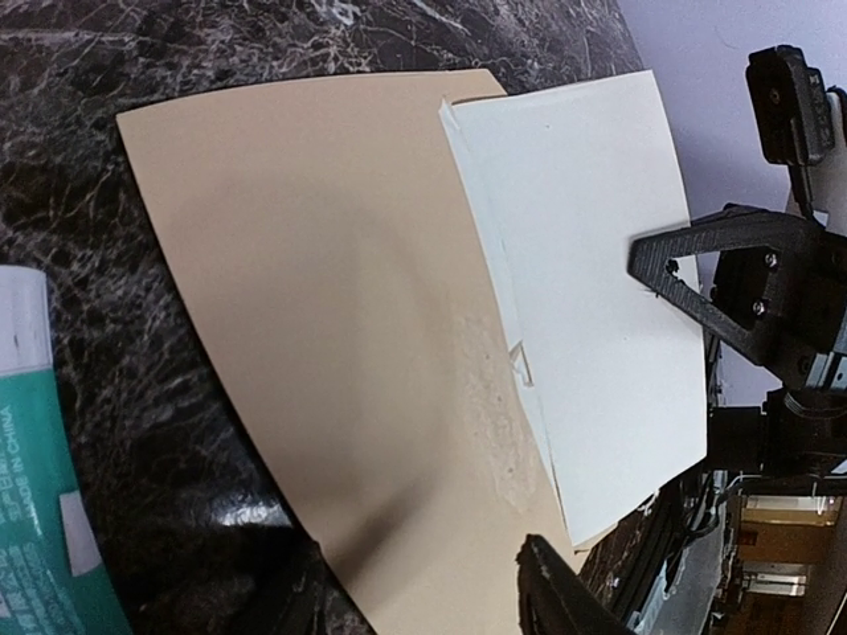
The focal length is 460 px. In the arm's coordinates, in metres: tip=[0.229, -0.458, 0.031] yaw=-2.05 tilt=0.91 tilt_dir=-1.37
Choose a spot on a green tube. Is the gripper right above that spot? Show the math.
Green tube: pixel (57, 592)
Spot straight below the gripper: (372, 539)
Gap right in the image ≈ -0.074 m
Gap up in the image ≈ 0.012 m (measured parallel to the ground, though from here the point appears below the landing spot)
Image right, in the arm's axes = (cos(yaw), sin(yaw)) = (cos(-2.05), sin(-2.05)) = (-0.461, -0.887)
Image up, in the arm's axes = (-sin(yaw), cos(yaw)) = (0.887, -0.461)
Move = gap right × image right + gap up × image up = -0.074 × (-0.461, -0.887) + 0.012 × (0.887, -0.461) = (0.045, 0.060) m
New position = tip + move = (0.229, -0.458) + (0.045, 0.060) = (0.274, -0.398) m
Length of the move = √(0.045² + 0.060²) = 0.075 m
Lined up (within 0.02 m)? 0.075 ≥ 0.02, so no
